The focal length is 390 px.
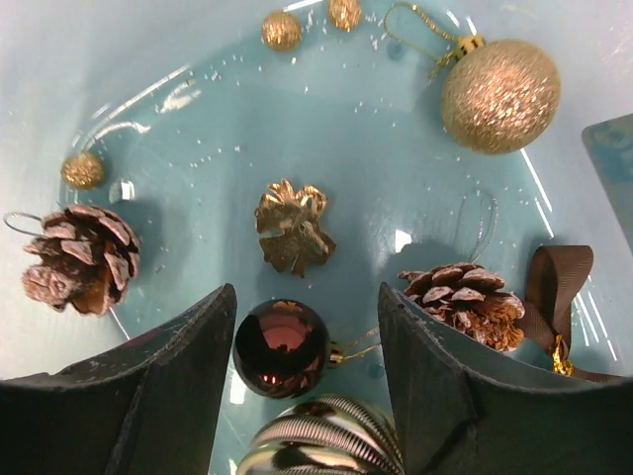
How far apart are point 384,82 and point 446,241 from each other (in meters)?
0.069

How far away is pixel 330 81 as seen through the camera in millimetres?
152

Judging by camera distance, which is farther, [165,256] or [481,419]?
[165,256]

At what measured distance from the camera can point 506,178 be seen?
158mm

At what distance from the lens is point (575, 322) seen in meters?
0.165

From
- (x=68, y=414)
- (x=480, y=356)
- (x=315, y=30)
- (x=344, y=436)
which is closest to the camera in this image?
(x=68, y=414)

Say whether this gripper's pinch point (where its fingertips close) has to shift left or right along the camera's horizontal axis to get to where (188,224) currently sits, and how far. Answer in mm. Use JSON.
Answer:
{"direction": "left", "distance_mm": 50}

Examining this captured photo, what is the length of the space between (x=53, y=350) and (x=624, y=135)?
0.234m

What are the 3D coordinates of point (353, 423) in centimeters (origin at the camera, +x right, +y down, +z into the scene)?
(1.2, 5.7, 12.1)

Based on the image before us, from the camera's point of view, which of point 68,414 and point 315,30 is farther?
point 315,30

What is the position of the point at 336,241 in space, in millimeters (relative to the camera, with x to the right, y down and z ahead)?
(8, 0, 162)

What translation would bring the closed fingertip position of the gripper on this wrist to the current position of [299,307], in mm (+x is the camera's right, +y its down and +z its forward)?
(-2, 4, -10)

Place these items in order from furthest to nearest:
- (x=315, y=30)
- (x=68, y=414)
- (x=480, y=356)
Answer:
(x=315, y=30) → (x=480, y=356) → (x=68, y=414)

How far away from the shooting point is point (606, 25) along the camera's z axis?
0.145 m

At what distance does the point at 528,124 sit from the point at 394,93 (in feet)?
0.170

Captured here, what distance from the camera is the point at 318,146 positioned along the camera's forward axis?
15.6 cm

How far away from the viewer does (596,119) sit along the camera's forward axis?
148 millimetres

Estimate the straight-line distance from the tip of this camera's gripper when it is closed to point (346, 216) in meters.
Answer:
0.036

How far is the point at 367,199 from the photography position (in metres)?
0.159

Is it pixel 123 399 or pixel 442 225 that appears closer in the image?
pixel 123 399

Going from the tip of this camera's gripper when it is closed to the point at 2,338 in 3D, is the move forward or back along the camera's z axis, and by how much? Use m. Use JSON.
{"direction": "forward", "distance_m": 0.020}

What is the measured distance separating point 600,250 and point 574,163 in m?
0.037

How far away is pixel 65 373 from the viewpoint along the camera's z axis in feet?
0.228

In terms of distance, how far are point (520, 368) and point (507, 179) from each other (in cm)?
10.3

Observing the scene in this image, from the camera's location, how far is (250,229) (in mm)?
161

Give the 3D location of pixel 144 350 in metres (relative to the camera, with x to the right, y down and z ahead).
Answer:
(-0.038, 0.024, 0.085)
